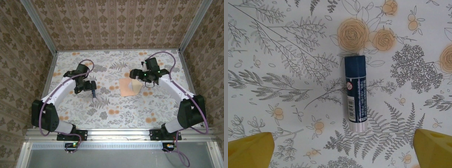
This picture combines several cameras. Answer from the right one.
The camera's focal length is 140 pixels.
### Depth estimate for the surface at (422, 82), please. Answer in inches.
about 8.1 in

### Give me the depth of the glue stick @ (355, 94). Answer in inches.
about 6.7 in

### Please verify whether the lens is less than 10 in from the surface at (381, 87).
yes

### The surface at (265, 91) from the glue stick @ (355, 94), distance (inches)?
about 4.6 in

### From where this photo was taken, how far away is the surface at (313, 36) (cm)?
about 17.6 cm

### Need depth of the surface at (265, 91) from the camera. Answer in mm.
about 183 mm

